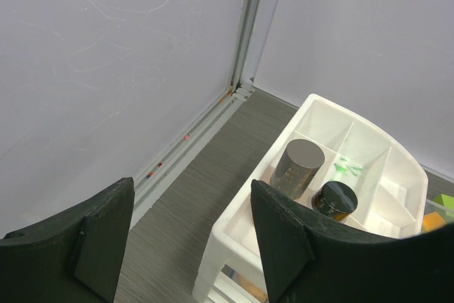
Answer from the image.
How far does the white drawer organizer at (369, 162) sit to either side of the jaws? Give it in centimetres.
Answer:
right: 21.9 cm
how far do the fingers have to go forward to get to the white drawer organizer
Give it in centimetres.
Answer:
12.5 cm
